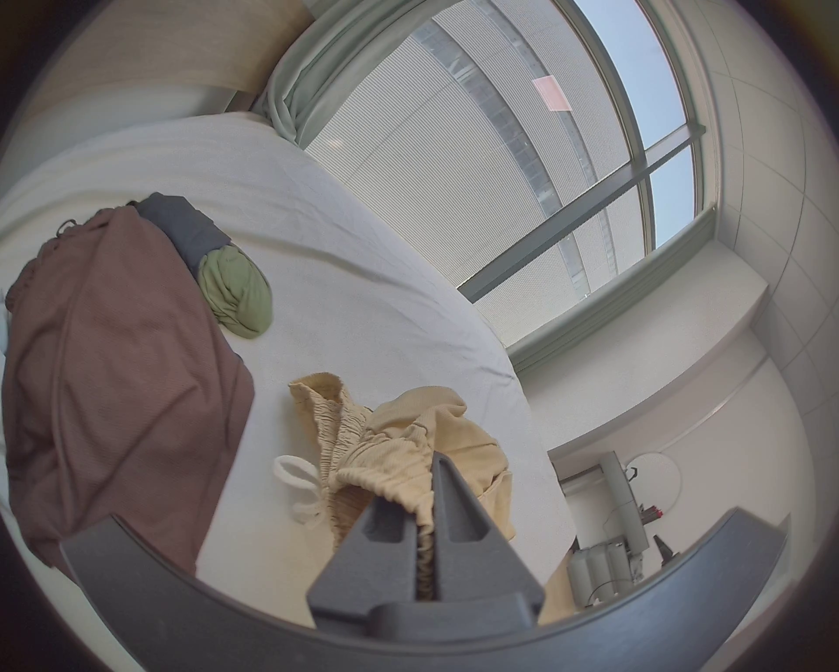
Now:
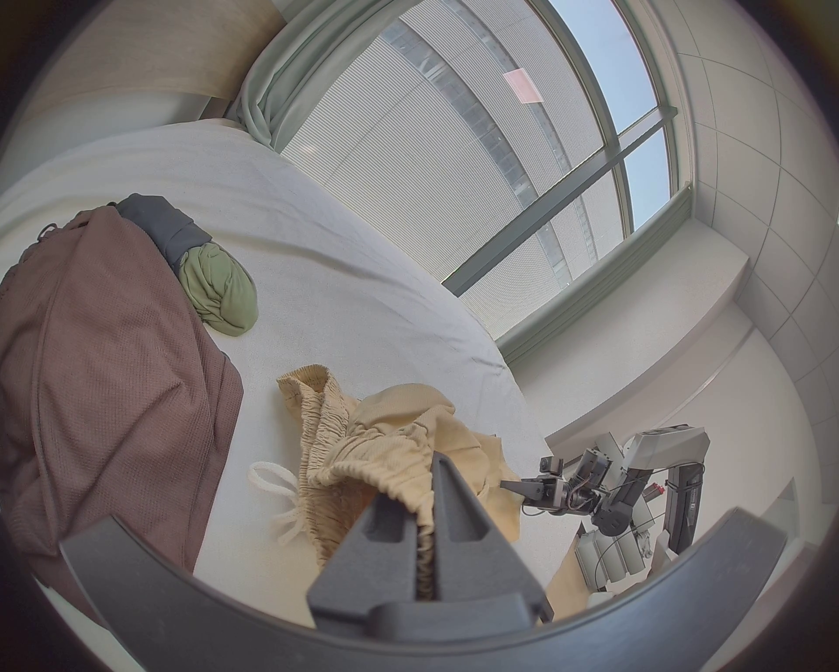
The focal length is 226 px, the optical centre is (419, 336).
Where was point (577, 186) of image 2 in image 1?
[601, 199]
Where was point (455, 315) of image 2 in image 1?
[468, 322]
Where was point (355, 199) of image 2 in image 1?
[377, 198]
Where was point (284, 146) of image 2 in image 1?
[309, 143]
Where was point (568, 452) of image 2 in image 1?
[570, 467]
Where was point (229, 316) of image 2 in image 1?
[244, 319]
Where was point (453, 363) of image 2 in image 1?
[461, 372]
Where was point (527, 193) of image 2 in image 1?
[551, 201]
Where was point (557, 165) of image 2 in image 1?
[582, 175]
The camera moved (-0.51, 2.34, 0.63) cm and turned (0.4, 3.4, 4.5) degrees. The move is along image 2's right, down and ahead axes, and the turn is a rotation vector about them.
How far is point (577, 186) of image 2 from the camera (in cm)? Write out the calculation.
Same point in image 1: (601, 199)
Lens distortion: too large to triangulate
Estimated depth ≈ 110.8 cm
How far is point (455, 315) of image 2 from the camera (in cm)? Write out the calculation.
Same point in image 1: (468, 322)
Lens distortion: small
Corrected for the turn = (468, 322) rotated by (-0.4, -3.4, -4.5) degrees = (453, 320)
Disparity in y = 320 - 315 = 5 px, too small to triangulate
Estimated depth ≈ 116.7 cm
